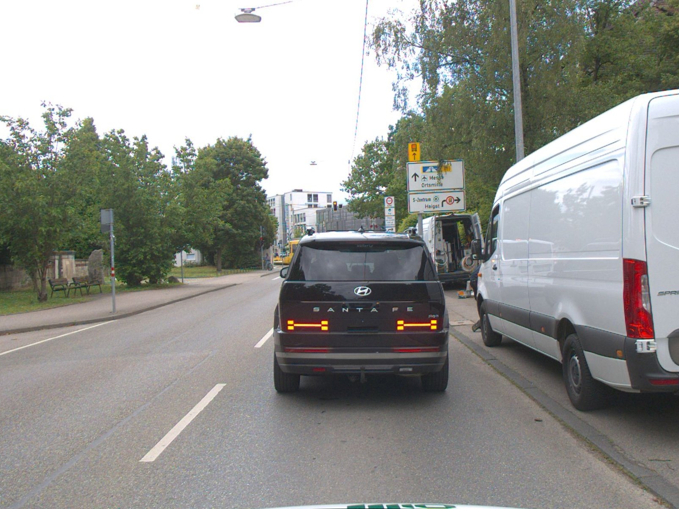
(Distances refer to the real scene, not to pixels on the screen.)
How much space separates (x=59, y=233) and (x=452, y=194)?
13.4m

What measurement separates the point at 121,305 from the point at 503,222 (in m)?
17.4

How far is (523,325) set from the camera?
8470 mm

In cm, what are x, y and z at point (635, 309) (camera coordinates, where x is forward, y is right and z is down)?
(512, 225, 40)

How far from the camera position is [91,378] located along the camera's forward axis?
8.95m

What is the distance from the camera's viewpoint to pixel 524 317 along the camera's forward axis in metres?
8.23

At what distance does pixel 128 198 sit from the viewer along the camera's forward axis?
32805mm

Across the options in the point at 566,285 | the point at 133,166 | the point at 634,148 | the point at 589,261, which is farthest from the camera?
the point at 133,166

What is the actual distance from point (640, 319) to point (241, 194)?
182ft

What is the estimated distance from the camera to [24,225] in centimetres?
2247

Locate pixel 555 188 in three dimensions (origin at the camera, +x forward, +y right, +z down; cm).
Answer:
(711, 226, -66)

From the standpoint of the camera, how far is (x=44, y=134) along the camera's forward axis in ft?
80.8

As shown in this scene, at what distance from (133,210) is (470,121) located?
1777 cm

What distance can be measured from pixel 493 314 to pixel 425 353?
12.7ft

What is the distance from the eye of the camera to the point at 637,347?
507 centimetres

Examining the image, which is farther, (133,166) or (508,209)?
(133,166)

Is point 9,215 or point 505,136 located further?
point 9,215

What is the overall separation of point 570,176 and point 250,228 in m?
55.4

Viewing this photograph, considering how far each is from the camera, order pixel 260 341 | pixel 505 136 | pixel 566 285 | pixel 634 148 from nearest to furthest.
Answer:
pixel 634 148 → pixel 566 285 → pixel 260 341 → pixel 505 136

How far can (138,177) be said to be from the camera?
33514 mm

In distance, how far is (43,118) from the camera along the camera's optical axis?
74.7 ft

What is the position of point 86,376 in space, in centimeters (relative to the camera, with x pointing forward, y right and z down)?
(922, -335, 154)

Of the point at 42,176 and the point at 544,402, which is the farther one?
the point at 42,176
